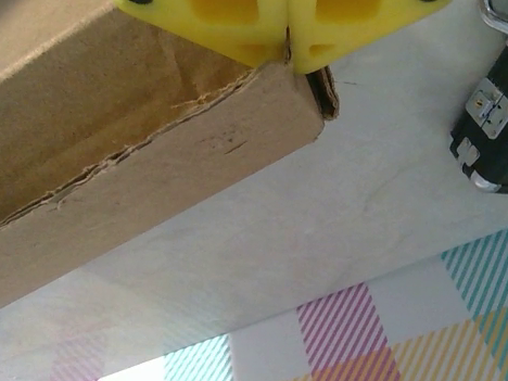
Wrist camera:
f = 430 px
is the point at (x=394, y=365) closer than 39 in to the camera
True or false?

true

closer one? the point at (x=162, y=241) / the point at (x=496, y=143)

the point at (x=496, y=143)

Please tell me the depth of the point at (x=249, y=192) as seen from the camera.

about 13.8 in

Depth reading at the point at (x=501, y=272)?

about 16.5 in

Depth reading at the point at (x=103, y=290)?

about 16.4 in

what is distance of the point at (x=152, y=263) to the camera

about 15.7 in

